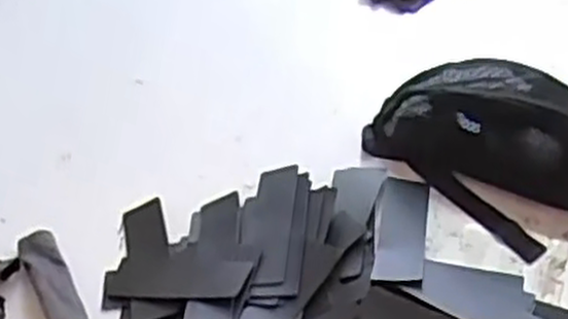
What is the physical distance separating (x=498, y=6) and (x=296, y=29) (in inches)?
11.11

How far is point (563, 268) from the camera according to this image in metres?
0.778

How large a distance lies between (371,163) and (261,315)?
0.237 metres

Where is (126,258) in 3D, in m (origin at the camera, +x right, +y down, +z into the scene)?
(-0.160, 0.102, 0.855)

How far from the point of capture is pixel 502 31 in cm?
116.6

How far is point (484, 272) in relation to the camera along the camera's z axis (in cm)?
77.9

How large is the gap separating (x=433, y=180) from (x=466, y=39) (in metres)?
0.401

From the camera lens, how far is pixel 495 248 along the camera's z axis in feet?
2.647

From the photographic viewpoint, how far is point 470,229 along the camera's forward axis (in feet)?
2.700

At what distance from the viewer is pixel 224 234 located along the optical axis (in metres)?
0.844

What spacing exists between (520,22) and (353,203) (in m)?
0.434

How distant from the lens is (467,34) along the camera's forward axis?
47.00 inches

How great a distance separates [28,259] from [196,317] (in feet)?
0.665

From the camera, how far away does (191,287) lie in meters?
0.797

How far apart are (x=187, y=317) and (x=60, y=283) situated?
0.145m

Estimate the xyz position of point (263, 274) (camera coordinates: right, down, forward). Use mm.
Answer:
(-18, 108, 774)

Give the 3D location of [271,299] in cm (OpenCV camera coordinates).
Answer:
(-1.2, 13.0, 76.0)

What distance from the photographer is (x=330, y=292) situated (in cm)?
77.0
